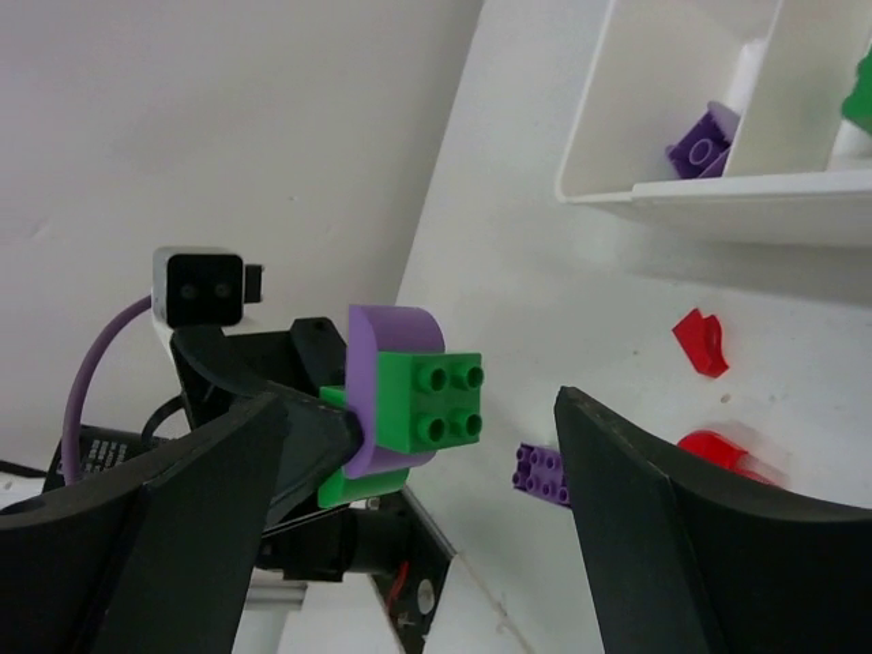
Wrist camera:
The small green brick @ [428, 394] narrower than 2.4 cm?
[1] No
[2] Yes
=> 1
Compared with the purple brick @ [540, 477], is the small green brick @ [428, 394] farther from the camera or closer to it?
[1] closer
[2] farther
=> 1
